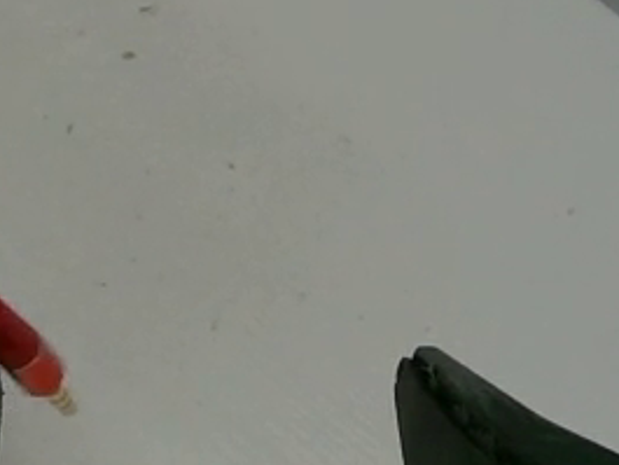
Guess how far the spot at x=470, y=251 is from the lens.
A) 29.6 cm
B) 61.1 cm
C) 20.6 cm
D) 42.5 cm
D

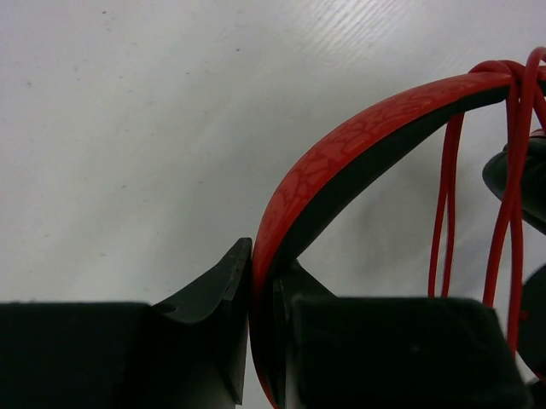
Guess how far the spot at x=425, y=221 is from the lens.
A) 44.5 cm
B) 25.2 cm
B

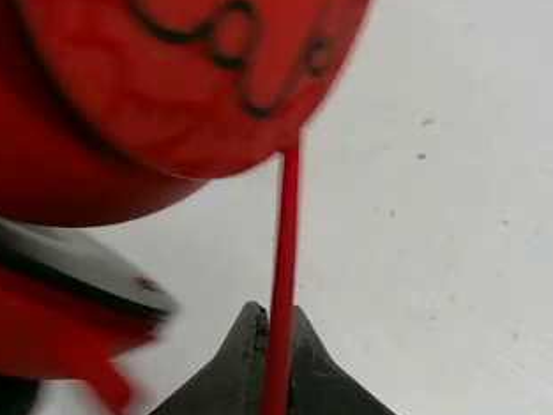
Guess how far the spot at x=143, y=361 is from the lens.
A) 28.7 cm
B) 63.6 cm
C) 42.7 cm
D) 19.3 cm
C

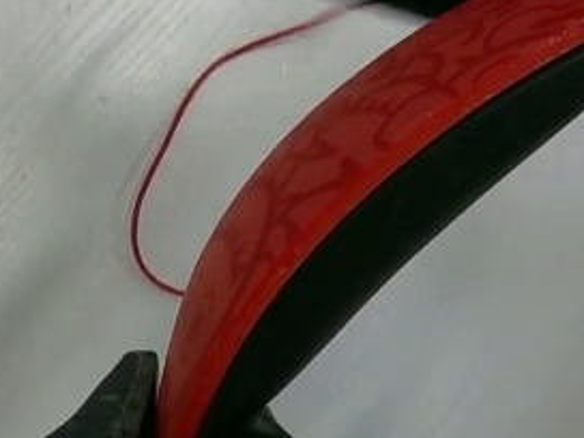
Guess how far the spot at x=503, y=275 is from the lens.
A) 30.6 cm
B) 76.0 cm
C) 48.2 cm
C

